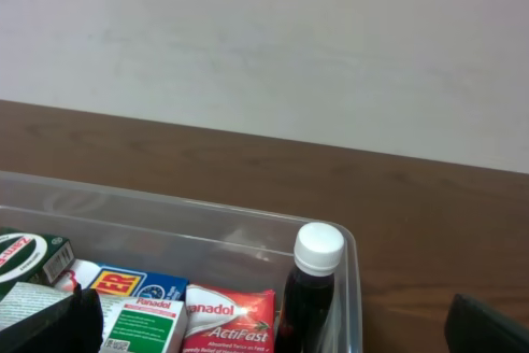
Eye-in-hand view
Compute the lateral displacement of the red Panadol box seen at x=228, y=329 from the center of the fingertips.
Left 3.1 centimetres.

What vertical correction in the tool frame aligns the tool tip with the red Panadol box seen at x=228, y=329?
Down 11.1 centimetres.

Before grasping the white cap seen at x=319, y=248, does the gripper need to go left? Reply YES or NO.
NO.

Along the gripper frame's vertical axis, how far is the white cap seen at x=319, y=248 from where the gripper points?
Down 4.3 centimetres.

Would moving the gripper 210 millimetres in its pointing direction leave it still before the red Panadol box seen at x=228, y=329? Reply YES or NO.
NO.

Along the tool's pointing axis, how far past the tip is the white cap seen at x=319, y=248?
10.0 centimetres.

